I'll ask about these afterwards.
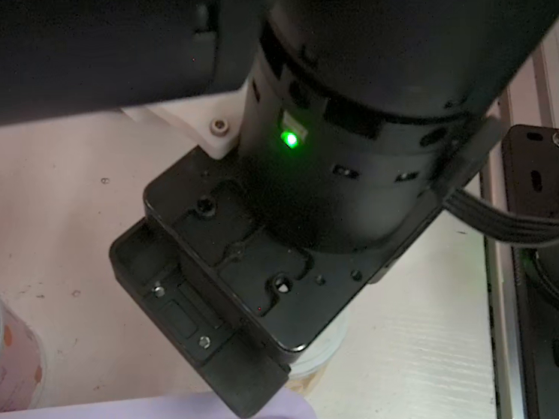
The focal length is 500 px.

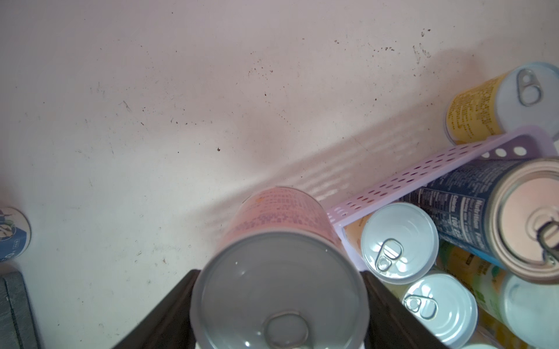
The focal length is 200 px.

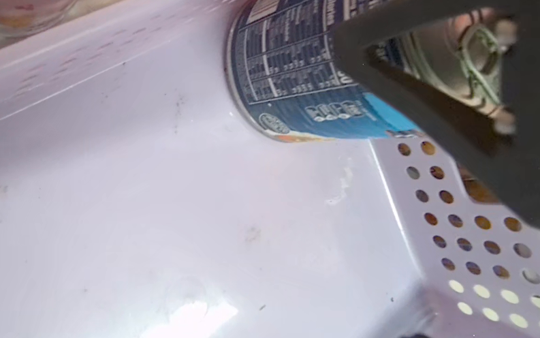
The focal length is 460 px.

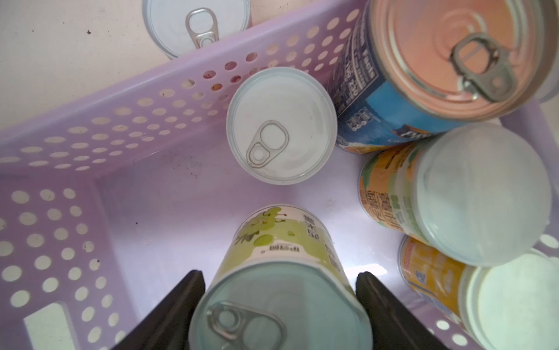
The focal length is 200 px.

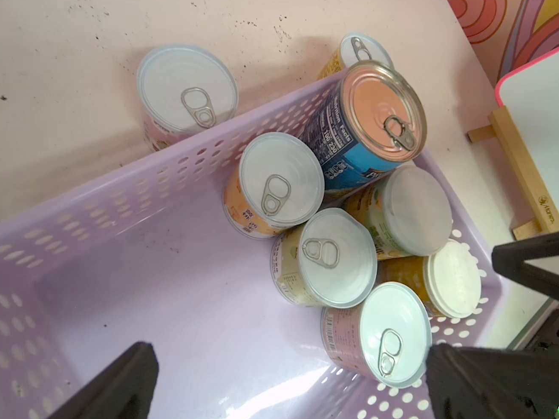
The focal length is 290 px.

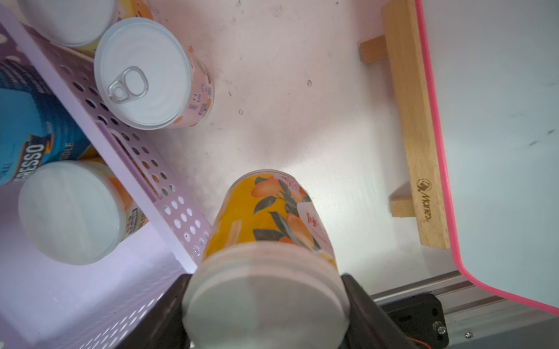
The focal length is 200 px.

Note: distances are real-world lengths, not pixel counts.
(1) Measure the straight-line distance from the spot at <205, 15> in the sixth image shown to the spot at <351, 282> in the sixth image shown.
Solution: 24.4 centimetres.
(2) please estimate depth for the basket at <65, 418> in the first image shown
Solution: 18.0 centimetres.
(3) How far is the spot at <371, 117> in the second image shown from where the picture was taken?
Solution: 24.8 centimetres.
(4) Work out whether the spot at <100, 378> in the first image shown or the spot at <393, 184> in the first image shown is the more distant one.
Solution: The spot at <100, 378> in the first image shown.
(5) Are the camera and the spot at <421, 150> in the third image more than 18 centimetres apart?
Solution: Yes.
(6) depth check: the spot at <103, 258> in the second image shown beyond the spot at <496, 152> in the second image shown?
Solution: Yes.
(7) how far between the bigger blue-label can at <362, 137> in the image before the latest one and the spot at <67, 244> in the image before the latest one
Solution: 21.4 centimetres.
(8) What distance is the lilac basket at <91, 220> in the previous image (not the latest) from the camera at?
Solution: 18.7 centimetres.
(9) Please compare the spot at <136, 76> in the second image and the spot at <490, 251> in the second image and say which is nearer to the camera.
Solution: The spot at <490, 251> in the second image.
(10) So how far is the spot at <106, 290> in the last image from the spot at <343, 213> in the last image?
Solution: 31.8 centimetres.
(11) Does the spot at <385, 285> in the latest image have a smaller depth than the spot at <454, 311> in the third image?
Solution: Yes.
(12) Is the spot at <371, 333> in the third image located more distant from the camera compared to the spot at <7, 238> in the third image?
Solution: Yes.
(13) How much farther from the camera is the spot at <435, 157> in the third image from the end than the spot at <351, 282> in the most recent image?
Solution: 3.5 centimetres.
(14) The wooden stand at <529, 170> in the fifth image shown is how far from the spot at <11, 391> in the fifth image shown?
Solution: 54.8 centimetres.
